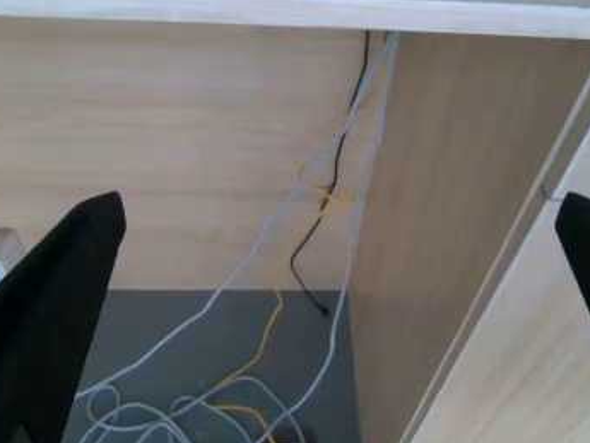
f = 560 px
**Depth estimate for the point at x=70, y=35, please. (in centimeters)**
approx. 87.6 cm

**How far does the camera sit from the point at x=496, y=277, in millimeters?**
approx. 506 mm

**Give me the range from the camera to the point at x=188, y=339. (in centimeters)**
approx. 125.8 cm

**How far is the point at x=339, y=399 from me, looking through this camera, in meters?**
approx. 1.188 m

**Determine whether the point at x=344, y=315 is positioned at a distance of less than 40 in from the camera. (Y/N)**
N

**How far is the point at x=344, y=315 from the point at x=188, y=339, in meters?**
approx. 0.347 m

